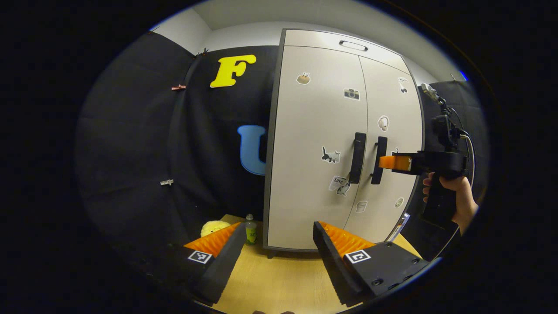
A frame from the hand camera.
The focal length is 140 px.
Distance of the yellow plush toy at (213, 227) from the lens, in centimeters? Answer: The camera is 53.2 cm from the yellow plush toy at (213, 227).
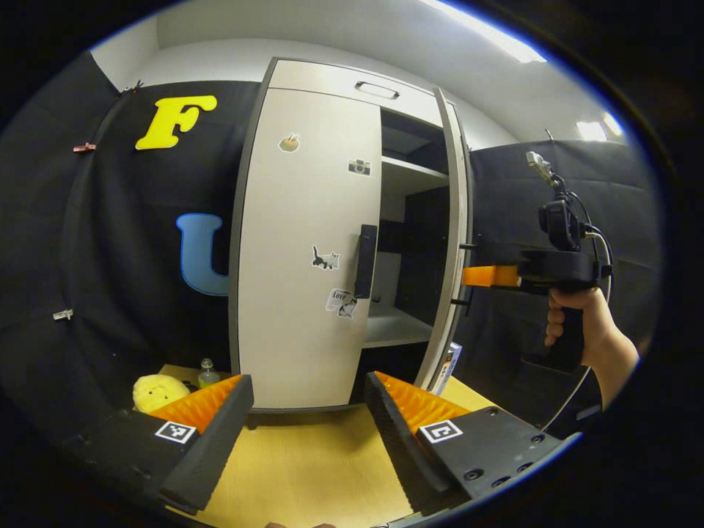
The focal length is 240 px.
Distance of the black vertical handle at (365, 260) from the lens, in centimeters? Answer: The camera is 41.5 cm from the black vertical handle at (365, 260).
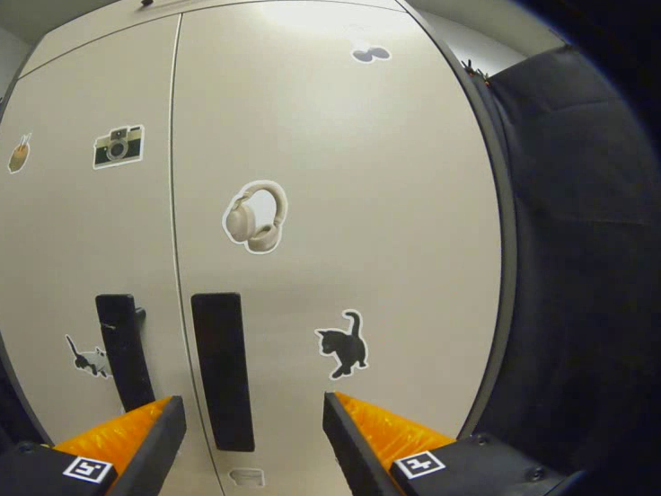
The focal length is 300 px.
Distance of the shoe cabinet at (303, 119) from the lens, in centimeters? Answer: The camera is 19.8 cm from the shoe cabinet at (303, 119).
